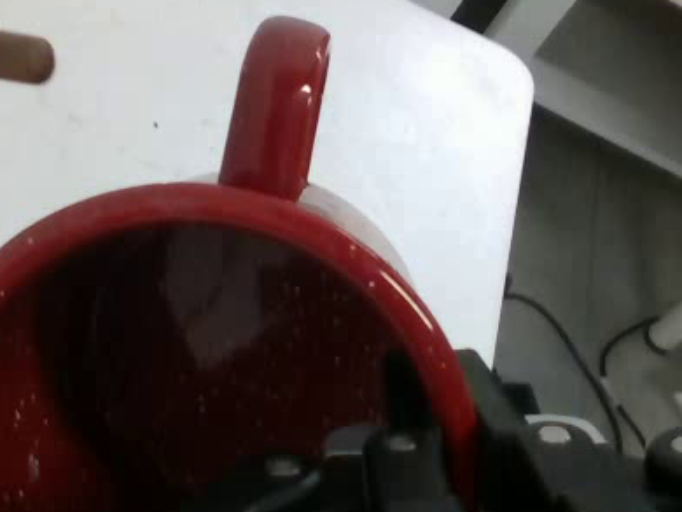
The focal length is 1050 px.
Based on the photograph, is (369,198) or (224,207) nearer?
(224,207)

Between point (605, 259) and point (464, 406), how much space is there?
4.426ft

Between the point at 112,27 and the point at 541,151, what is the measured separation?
3.347 feet

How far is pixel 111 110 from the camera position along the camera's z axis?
22.57 inches

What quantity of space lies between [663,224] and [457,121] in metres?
0.959

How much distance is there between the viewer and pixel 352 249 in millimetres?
164

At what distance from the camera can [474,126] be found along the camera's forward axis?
2.261ft

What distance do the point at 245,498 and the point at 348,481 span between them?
0.019 m

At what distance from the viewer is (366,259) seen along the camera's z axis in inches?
6.47

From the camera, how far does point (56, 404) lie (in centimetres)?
22.1

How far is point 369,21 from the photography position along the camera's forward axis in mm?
703

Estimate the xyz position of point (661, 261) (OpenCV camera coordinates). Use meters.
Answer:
(0.445, 0.008, 1.519)

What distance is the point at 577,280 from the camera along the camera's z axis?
142.7cm

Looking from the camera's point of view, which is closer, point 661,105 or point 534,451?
point 534,451

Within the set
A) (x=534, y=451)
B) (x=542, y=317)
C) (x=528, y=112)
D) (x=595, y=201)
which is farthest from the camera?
(x=595, y=201)

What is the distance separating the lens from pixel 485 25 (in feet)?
5.166

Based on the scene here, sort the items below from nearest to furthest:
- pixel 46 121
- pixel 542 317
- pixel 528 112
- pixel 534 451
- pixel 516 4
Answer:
1. pixel 534 451
2. pixel 46 121
3. pixel 528 112
4. pixel 516 4
5. pixel 542 317

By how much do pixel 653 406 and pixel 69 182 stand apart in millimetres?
997

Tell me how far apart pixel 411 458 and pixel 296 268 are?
0.269 feet

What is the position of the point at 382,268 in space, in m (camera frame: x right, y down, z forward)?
(0.006, 0.002, 0.165)

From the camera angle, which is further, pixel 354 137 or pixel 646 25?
pixel 646 25

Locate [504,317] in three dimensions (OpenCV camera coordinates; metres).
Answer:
(0.203, 0.077, 1.338)

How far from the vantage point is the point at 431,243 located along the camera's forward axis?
0.619 metres
